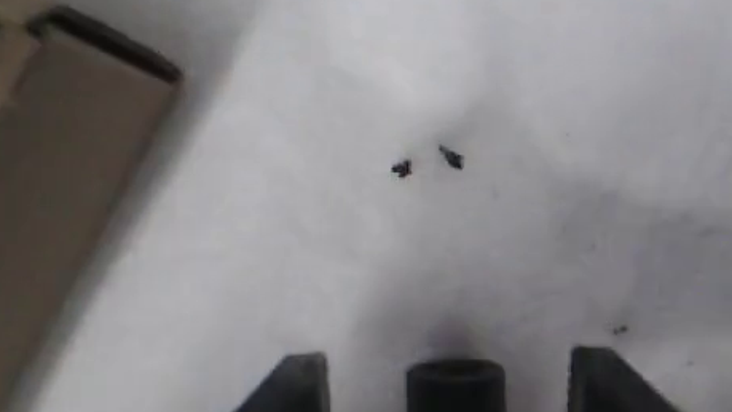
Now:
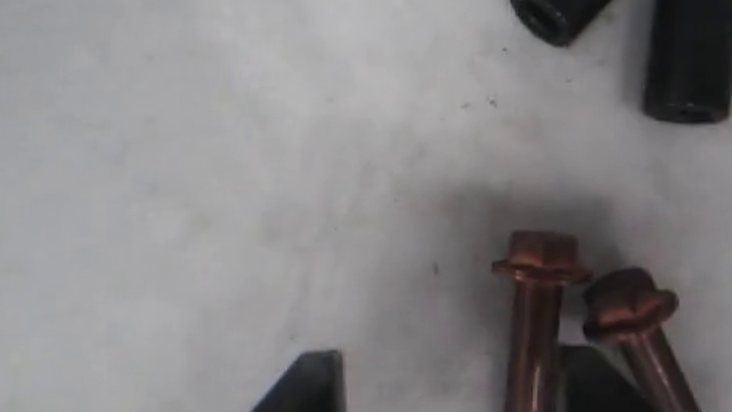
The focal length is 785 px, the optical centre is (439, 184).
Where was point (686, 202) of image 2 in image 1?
out of view
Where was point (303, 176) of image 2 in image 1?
out of view
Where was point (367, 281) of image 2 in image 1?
out of view
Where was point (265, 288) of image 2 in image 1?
out of view
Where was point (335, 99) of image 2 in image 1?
out of view
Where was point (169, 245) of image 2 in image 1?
out of view
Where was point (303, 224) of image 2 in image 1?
out of view
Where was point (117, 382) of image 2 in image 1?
out of view
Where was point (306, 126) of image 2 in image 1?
out of view
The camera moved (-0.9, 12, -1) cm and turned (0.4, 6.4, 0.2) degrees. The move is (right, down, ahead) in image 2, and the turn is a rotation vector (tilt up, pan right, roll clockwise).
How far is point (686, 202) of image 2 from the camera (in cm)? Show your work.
In image 1: out of view, so can't triangulate
Depth by eye ≈ 17.9 cm
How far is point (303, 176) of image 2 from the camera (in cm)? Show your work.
In image 1: out of view, so can't triangulate
Depth by eye ≈ 17.2 cm
